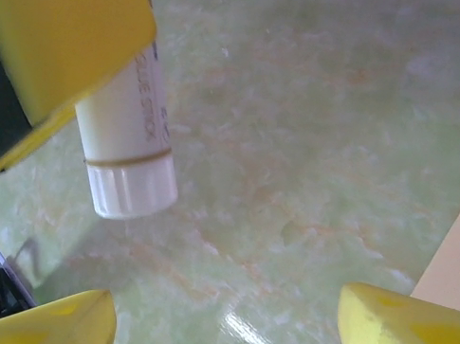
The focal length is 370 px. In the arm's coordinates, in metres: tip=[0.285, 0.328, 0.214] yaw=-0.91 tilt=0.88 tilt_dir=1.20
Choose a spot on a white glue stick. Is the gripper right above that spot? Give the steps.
White glue stick: at (122, 119)
Going straight down, the gripper lands at: (377, 279)
Gap right in the image ≈ -0.016 m
Gap up in the image ≈ 0.046 m
Image right, in the arm's axes = (cos(yaw), sin(yaw)) = (cos(-0.91), sin(-0.91)) = (0.614, -0.790)
Image up, in the arm's axes = (-sin(yaw), cos(yaw)) = (0.790, 0.614)
Move = gap right * image right + gap up * image up = -0.016 * (0.614, -0.790) + 0.046 * (0.790, 0.614) = (0.027, 0.041) m
New position = tip + move = (0.285, 0.328) + (0.027, 0.041) = (0.312, 0.369) m
Length of the move = sqrt(0.027^2 + 0.041^2) = 0.049 m
Lined up (within 0.02 m)? 0.049 >= 0.02, so no
